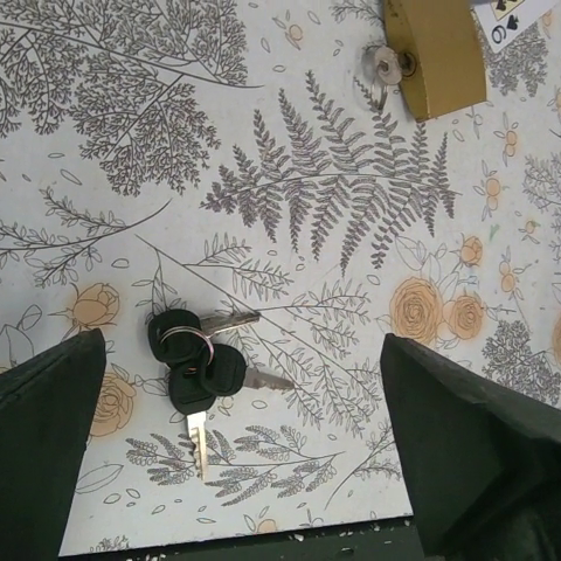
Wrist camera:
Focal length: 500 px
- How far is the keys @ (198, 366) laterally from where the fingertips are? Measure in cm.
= 2.0 left
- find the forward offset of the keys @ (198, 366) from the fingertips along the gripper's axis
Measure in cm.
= 2.9
